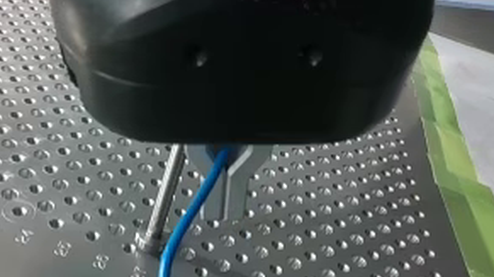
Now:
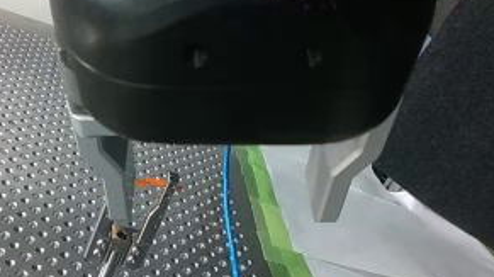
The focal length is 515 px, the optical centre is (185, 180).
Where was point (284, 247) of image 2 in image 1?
[464, 175]
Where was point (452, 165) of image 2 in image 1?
out of view
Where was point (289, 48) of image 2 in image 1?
on the gripper
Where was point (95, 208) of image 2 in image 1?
hidden
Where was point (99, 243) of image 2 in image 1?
hidden
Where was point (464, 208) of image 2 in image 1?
out of view
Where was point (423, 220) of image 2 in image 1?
out of view
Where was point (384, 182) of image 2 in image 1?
out of view
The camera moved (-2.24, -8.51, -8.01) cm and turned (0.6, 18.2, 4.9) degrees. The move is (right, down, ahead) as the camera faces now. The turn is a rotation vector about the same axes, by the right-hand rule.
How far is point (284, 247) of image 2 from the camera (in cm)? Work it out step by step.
Same point in image 1: (464, 175)
Lens distortion: small
Without the rotation = (464, 175) rotated by (-0.6, -18.2, -4.9) degrees = (277, 166)
Parallax in y = 166 − 247 = -81 px
Pixels from centre = 166 − 180 = -14 px
Depth = (focal length × move down − pixels from centre × move ahead) ÷ parallax = (515 × (-8.51) − (-14) × (-8.01)) ÷ (-81) = (-4382.65 − 112.14) ÷ (-81) = -4494.79 ÷ (-81) = 55.5 cm
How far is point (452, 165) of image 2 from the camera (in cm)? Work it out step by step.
Same point in image 1: out of view, so can't triangulate
Estimated depth ≈ 81.3 cm
